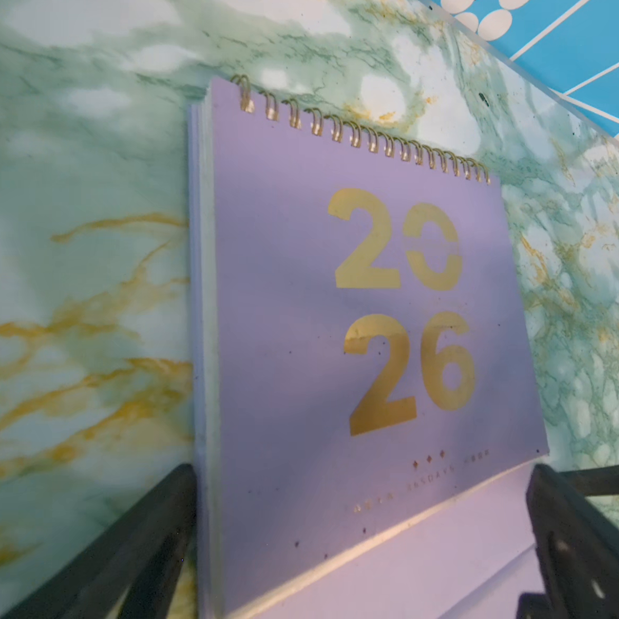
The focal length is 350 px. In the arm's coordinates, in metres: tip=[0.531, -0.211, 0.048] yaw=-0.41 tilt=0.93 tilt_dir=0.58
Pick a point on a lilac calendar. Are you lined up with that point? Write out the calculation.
Lilac calendar: at (369, 402)
Spot straight below the gripper: (319, 470)
Error right in the image ≈ 0.019 m
Error up in the image ≈ 0.019 m
Image right, in the arm's axes = (cos(yaw), sin(yaw)) = (cos(-0.41), sin(-0.41)) = (0.917, -0.399)
Image up, in the arm's axes = (-sin(yaw), cos(yaw)) = (0.399, 0.917)
Move = error right · image right + error up · image up = 0.019 · (0.917, -0.399) + 0.019 · (0.399, 0.917) = (0.025, 0.010) m
Target = tip + move = (0.531, -0.211) + (0.025, 0.010) = (0.556, -0.201) m
Distance to move = √(0.025² + 0.010²) = 0.027 m
Lined up (within 0.02 m)? 0.027 ≥ 0.02, so no
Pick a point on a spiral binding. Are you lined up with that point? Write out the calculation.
Spiral binding: at (362, 132)
Spot straight below the gripper: (319, 470)
Error right in the image ≈ 0.014 m
Error up in the image ≈ 0.118 m
Image right, in the arm's axes = (cos(yaw), sin(yaw)) = (cos(-0.41), sin(-0.41)) = (0.917, -0.399)
Image up, in the arm's axes = (-sin(yaw), cos(yaw)) = (0.399, 0.917)
Move = error right · image right + error up · image up = 0.014 · (0.917, -0.399) + 0.118 · (0.399, 0.917) = (0.060, 0.103) m
Target = tip + move = (0.531, -0.211) + (0.060, 0.103) = (0.591, -0.108) m
Distance to move = √(0.060² + 0.103²) = 0.119 m
Lined up (within 0.02 m)? 0.119 ≥ 0.02, so no
